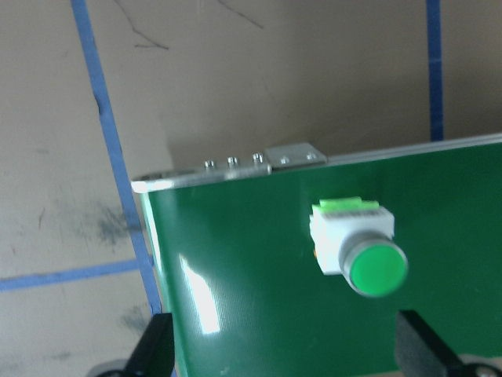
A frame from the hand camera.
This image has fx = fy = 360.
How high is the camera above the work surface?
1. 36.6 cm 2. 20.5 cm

2. 20.5 cm

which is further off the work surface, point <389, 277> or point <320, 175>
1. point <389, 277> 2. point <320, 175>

1. point <389, 277>

